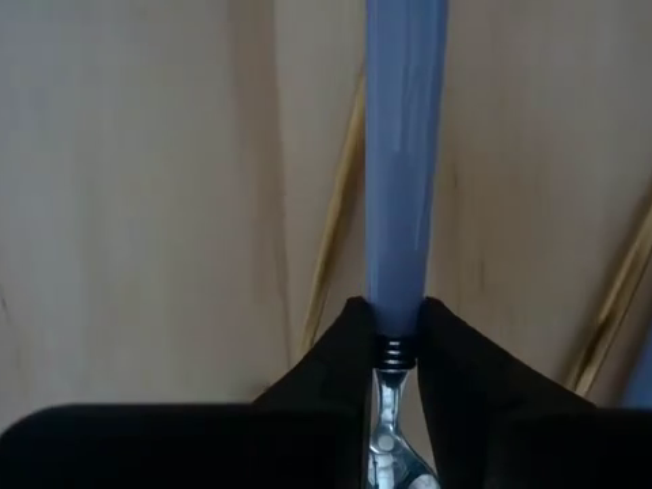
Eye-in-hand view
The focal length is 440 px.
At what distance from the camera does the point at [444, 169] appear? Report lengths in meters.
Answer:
I'd estimate 0.121 meters.
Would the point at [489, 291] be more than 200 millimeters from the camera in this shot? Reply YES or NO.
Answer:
NO
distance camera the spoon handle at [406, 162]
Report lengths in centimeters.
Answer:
8.4 centimeters or so.
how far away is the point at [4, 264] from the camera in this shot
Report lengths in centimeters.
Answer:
Maybe 16.0 centimeters.
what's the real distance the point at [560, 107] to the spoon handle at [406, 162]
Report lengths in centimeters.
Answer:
~5.8 centimeters
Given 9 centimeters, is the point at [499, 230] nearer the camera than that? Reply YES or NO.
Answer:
NO
